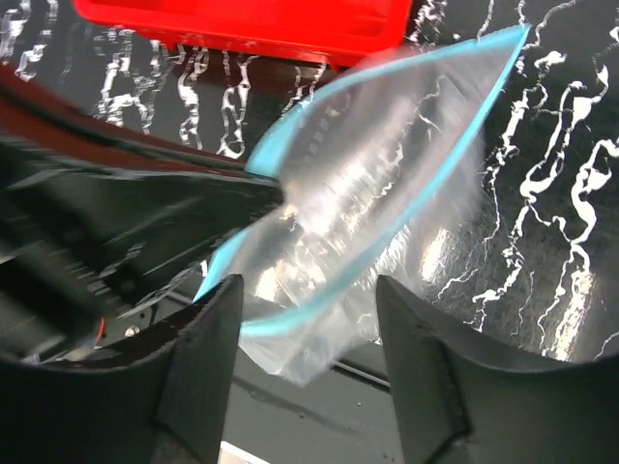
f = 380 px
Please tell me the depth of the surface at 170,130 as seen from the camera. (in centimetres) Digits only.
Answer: 40.1
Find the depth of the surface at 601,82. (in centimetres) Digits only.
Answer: 30.9
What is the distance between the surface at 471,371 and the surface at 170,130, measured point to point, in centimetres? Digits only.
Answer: 40.5
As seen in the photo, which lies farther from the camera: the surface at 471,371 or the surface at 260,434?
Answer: surface at 260,434
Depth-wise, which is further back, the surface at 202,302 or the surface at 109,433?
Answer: surface at 202,302
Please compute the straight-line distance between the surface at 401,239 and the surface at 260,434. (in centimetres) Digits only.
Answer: 24.5
